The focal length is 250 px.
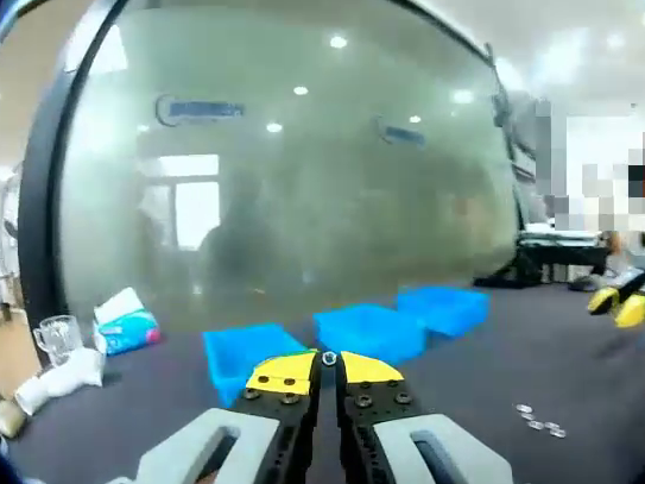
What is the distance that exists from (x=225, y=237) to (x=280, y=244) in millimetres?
134

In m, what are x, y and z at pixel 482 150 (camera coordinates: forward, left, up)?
(1.028, -0.806, 0.468)

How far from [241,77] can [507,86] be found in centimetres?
80.1

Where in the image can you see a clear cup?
[57, 335]

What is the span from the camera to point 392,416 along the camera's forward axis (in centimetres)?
5.8

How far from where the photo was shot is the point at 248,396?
6.7cm

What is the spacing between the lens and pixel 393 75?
78.2cm

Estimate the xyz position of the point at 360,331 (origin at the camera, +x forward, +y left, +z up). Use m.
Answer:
(0.446, -0.070, -0.166)

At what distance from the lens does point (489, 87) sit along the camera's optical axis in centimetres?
118.7

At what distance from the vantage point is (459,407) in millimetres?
190

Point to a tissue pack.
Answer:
(127, 327)

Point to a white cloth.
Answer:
(61,381)

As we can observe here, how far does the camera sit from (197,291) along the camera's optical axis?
0.509 m

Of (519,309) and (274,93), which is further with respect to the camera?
(274,93)

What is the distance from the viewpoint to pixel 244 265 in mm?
558

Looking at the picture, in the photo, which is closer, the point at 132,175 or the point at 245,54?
the point at 132,175

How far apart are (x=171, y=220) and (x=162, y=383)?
35.0 centimetres

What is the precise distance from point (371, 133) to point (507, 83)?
20.18 inches

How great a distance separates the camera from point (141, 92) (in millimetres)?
433

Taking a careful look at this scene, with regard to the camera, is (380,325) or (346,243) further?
(346,243)

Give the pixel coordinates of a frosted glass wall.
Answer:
(298,173)
